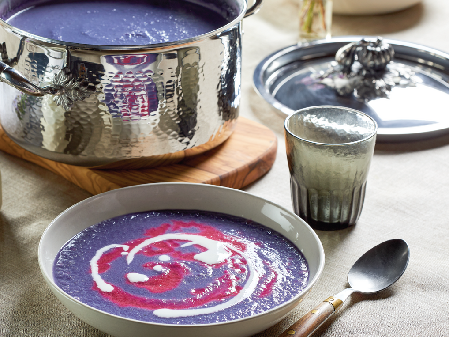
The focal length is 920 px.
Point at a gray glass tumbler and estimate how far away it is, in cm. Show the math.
Position in the image: (328, 164)
Edge pixels: (327, 229), (330, 106)
Apparent size = √((330 - 327)² + (229 - 106)²) = 123 px
Actual size ≈ 9.6 cm
Distance = focal length · actual size / apparent size = 920 · 9.6 / 123 = 71.8 cm
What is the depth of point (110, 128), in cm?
72.5
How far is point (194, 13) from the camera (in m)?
0.82
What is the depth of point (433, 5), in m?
1.14
